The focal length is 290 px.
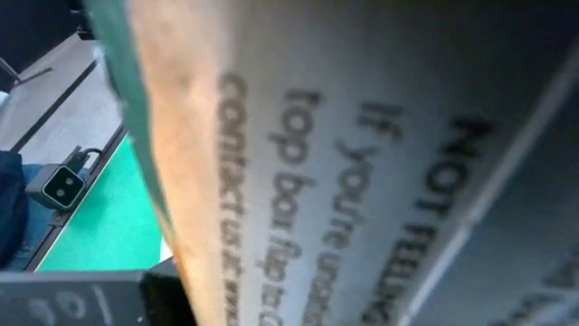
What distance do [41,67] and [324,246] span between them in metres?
3.644

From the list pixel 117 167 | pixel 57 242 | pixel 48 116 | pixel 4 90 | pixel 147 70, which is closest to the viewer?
pixel 147 70

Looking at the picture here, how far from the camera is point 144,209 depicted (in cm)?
38.2

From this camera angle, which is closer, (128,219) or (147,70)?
(147,70)

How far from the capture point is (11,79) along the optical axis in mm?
2533

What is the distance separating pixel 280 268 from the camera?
48 mm

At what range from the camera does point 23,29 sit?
258.8cm

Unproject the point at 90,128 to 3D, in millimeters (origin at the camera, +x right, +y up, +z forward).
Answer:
(-1396, 253, 1998)

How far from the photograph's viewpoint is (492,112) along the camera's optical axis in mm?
34

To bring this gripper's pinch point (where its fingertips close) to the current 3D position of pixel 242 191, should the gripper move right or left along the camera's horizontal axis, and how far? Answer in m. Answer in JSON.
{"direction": "left", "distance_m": 0.018}

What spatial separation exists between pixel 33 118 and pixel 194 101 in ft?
9.548

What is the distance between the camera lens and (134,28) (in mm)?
39

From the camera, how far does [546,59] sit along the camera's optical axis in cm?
3.1

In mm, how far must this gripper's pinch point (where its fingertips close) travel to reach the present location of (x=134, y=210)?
352

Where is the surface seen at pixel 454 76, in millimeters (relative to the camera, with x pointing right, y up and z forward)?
(18, 10, 33)

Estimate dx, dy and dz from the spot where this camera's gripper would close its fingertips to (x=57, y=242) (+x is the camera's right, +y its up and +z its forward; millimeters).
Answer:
(-307, -79, 256)

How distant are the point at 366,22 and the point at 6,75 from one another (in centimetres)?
357.2

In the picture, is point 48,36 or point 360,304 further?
point 48,36

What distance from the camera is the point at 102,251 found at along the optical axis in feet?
1.152

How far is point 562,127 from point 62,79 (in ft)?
10.757

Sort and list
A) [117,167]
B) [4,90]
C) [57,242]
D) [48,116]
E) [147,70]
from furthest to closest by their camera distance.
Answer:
[4,90]
[48,116]
[117,167]
[57,242]
[147,70]

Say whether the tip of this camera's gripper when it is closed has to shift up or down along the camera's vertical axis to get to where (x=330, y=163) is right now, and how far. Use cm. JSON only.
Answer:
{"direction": "up", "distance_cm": 1.9}

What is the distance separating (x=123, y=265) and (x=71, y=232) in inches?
3.92

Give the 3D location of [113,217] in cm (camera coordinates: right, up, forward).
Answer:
(-23.4, -6.9, 37.9)

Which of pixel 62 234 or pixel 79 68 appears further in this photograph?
pixel 79 68

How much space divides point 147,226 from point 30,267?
14.0cm

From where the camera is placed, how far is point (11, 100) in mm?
2391
